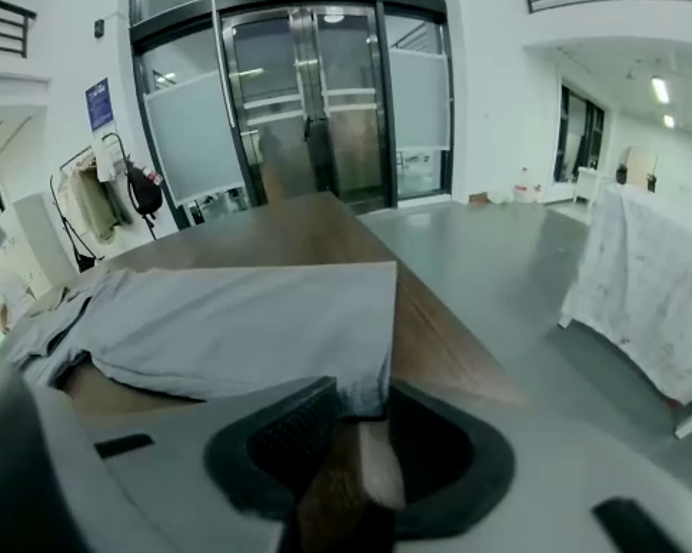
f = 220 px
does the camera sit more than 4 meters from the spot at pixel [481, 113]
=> nope
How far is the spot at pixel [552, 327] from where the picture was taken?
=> 0.84 meters
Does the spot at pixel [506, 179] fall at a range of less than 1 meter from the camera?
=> nope
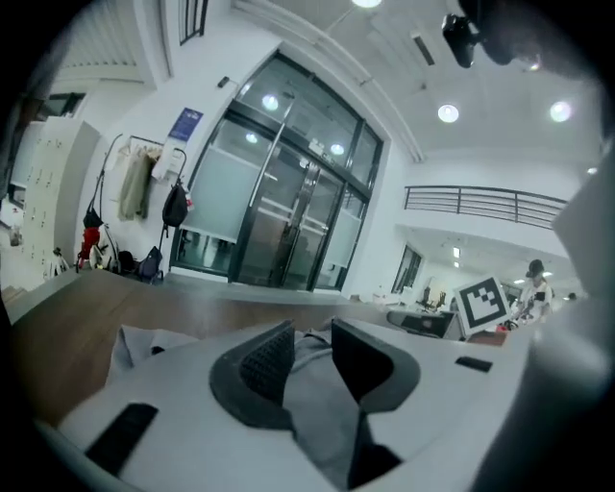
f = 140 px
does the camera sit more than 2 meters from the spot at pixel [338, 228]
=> yep
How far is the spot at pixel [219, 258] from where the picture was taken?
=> 2.05 meters
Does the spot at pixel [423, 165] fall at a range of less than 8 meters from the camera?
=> yep
